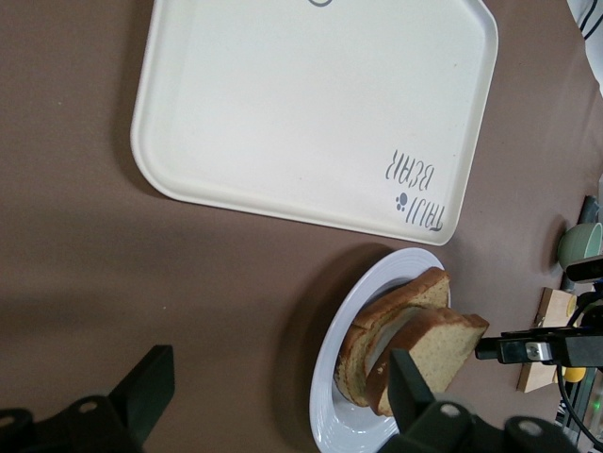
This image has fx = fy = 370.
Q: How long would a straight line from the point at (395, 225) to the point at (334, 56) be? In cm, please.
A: My estimate is 17.4 centimetres.
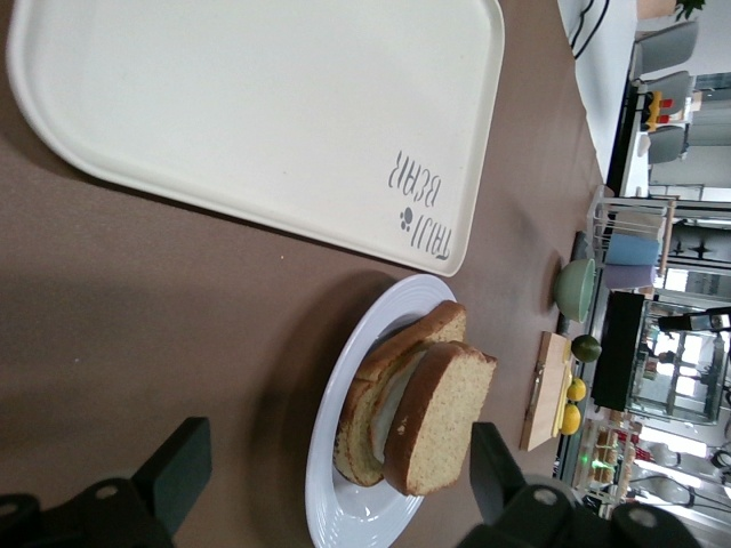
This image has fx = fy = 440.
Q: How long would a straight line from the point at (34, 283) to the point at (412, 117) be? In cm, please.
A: My estimate is 27.3 centimetres.
